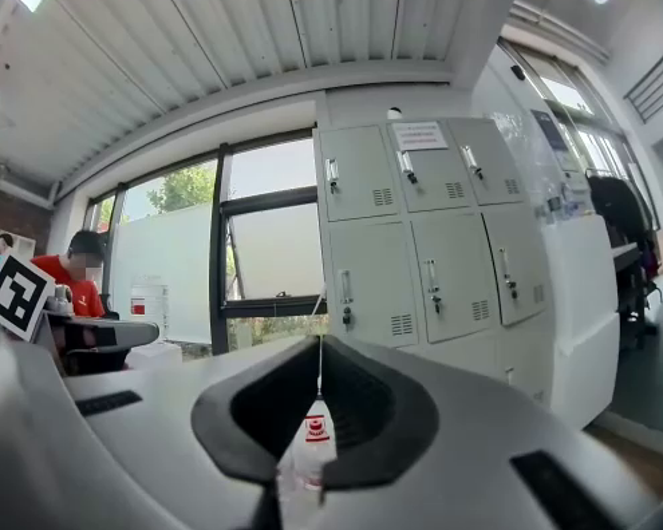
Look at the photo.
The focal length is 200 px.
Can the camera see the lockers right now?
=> Yes
